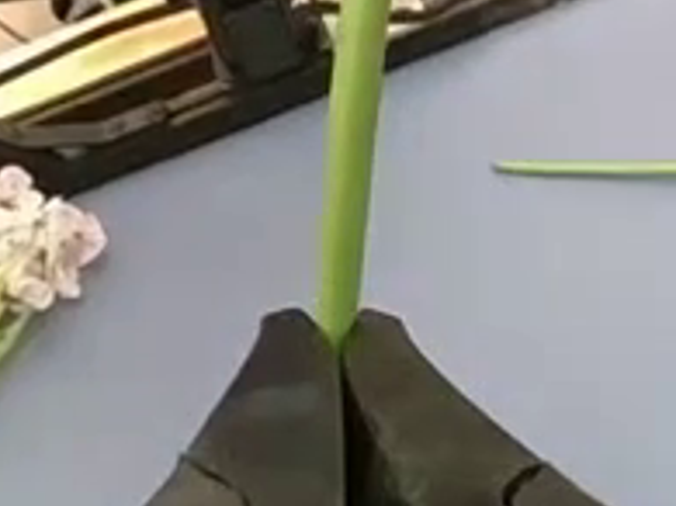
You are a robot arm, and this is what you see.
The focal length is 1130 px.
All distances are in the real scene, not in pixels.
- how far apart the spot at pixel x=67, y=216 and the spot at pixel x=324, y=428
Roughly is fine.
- 50 centimetres
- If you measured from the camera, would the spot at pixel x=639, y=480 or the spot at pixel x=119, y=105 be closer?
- The spot at pixel x=639, y=480
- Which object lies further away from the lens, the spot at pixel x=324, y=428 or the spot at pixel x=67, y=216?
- The spot at pixel x=67, y=216
